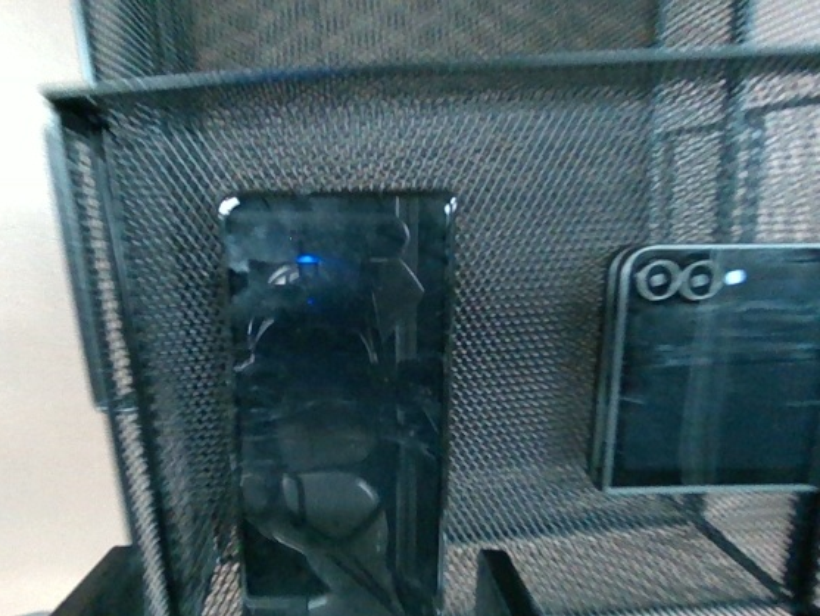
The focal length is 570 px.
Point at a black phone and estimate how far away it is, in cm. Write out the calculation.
Pixel: (707, 406)
Edge pixels: (705, 245), (705, 490)
Size in pixels = 490 - 245 = 245 px
True size ≈ 8.1 cm
Distance = focal length · true size / size in pixels = 570 · 8.1 / 245 = 18.8 cm
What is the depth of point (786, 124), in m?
0.187
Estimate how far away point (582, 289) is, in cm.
18.8
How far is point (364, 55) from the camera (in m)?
0.285
